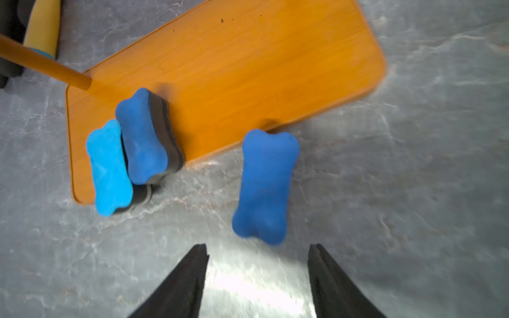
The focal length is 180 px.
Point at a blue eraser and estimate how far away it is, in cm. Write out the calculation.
Pixel: (271, 151)
Opposite edges: (241, 182), (289, 190)
Size in pixels = sqrt((289 - 241)**2 + (190 - 182)**2) = 49 px
Real size ~ 3.2 cm
Distance = focal length * real size / size in pixels = 180 * 3.2 / 49 = 11.8 cm
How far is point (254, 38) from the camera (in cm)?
15.6
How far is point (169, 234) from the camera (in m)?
0.157
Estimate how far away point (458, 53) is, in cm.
12.4
